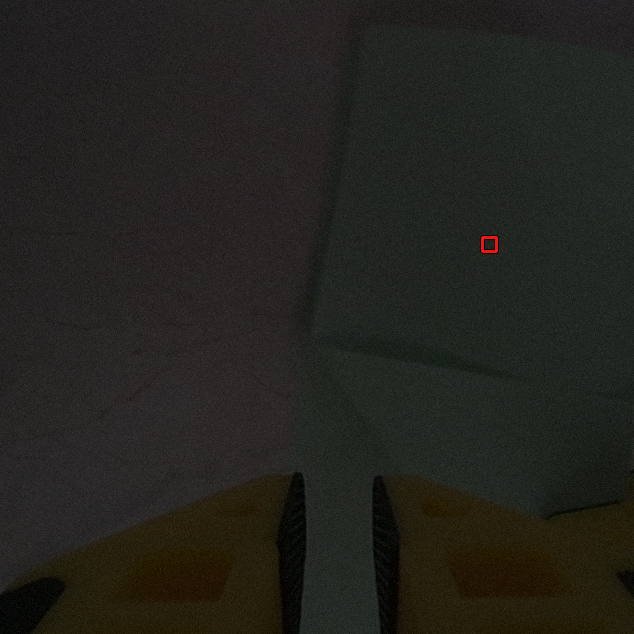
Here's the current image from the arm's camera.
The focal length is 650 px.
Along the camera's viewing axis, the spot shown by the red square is 195 millimeters out.
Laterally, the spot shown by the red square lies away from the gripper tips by 47 millimeters right.
